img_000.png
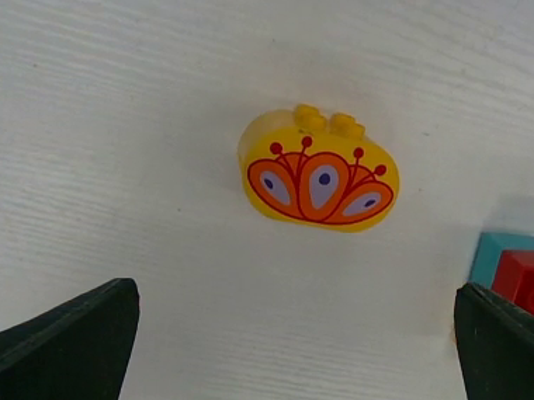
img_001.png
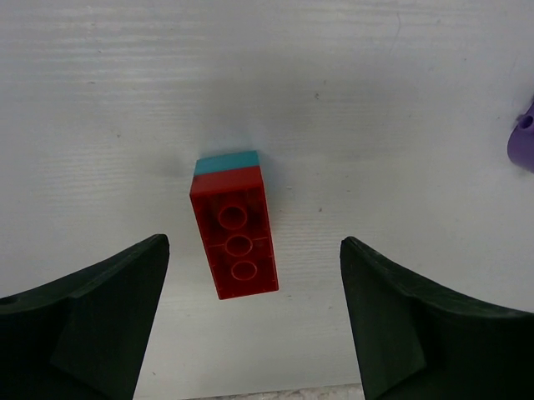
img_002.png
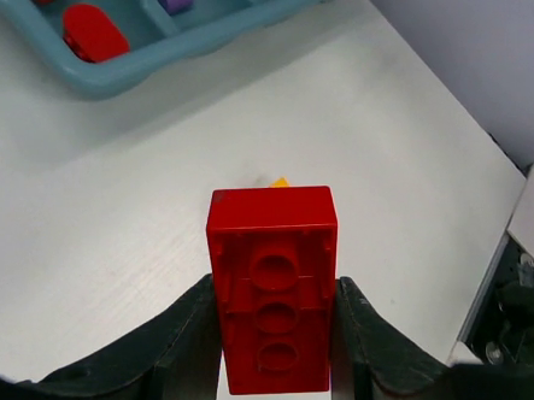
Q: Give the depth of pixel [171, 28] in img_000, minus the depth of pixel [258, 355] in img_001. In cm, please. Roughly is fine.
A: -5
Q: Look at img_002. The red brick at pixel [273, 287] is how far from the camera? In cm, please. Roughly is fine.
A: 12
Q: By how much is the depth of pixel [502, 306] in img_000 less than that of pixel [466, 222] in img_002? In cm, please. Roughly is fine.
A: 50
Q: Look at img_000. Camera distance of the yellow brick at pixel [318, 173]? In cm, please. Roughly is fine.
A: 21
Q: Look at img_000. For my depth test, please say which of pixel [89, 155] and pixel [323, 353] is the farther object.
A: pixel [323, 353]
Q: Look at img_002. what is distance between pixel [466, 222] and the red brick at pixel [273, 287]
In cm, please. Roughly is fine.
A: 57
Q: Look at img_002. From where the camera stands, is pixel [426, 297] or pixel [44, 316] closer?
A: pixel [44, 316]
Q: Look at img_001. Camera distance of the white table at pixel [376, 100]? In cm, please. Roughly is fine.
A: 17
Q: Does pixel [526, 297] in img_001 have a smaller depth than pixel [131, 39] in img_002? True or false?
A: true
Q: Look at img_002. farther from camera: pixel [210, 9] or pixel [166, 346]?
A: pixel [210, 9]
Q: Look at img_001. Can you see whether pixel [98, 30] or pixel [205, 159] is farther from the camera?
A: pixel [205, 159]
